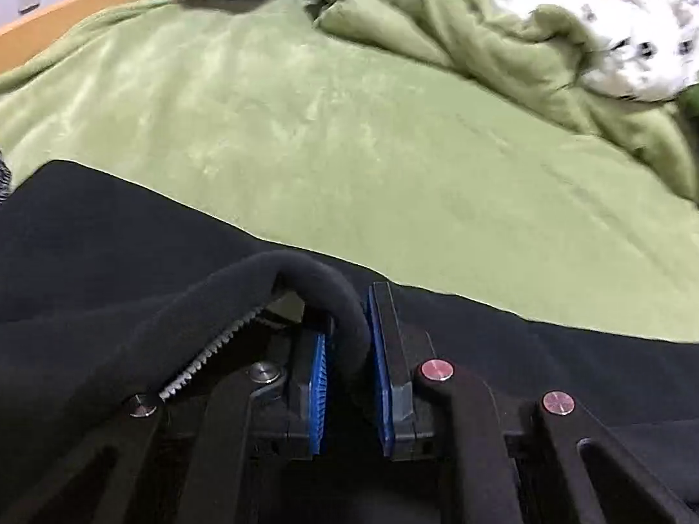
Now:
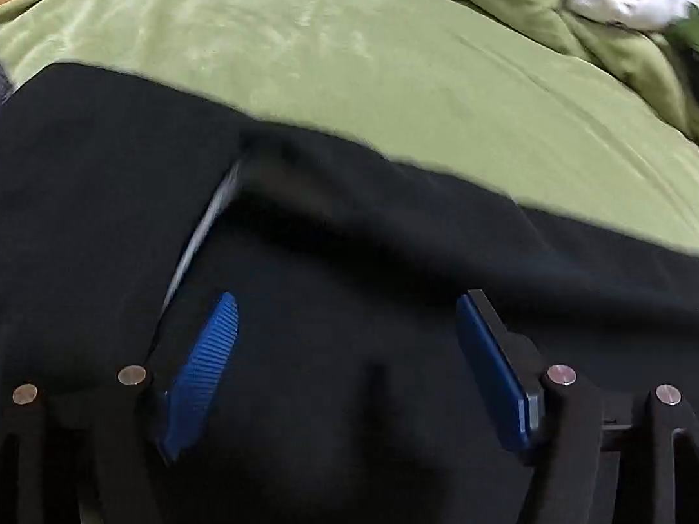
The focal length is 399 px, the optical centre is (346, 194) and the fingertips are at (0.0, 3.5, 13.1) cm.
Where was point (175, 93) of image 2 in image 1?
[178, 206]
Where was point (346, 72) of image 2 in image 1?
[354, 172]
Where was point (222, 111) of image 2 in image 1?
[226, 232]
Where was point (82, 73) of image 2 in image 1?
[82, 177]
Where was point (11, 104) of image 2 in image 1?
[8, 208]
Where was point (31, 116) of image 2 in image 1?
[29, 227]
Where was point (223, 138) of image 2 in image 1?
[227, 265]
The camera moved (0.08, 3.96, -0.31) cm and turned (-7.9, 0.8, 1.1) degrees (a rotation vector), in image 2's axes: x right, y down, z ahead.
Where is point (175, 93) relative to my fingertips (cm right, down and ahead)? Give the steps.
Match in image 1: (178, 206)
Lens distortion: too large to triangulate
Depth by eye ≈ 21.6 cm
Right of the camera ≈ -10.2 cm
Down from the camera ≈ -6.0 cm
Offset = (right, down, depth) - fingertips = (-10.2, -6.0, 21.6) - (0.0, 3.5, 13.1) = (-10.2, -9.5, 8.5) cm
Is that point where the fingertips would close? no
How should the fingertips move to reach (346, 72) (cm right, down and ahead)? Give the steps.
Match in image 1: (354, 172)
Lens distortion: too large to triangulate
Depth by eye ≈ 30.9 cm
Right of the camera ≈ 0.0 cm
Down from the camera ≈ -9.8 cm
Offset = (right, down, depth) - fingertips = (0.0, -9.8, 30.9) - (0.0, 3.5, 13.1) = (0.0, -13.3, 17.8) cm
Is that point where the fingertips would close? no
